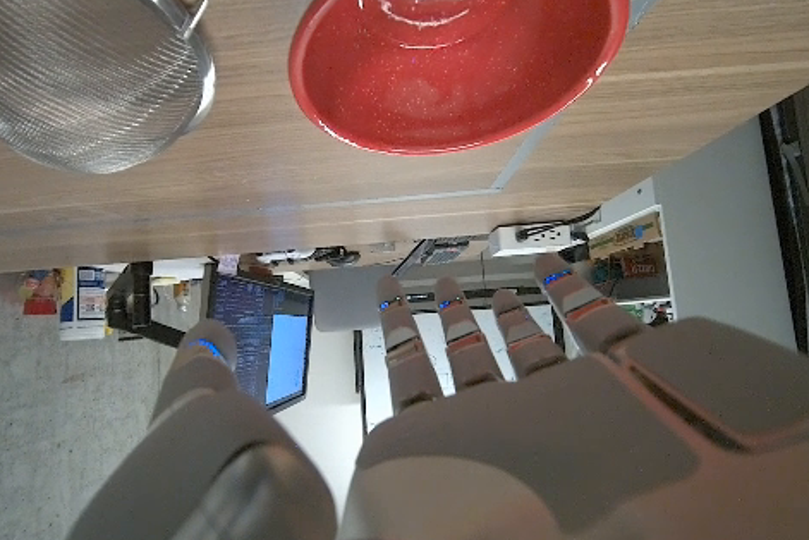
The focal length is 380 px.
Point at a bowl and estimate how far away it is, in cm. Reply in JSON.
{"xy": [459, 49], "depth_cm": 24.9}
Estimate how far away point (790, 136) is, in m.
1.455
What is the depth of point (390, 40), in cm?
24.2
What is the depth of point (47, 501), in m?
1.192
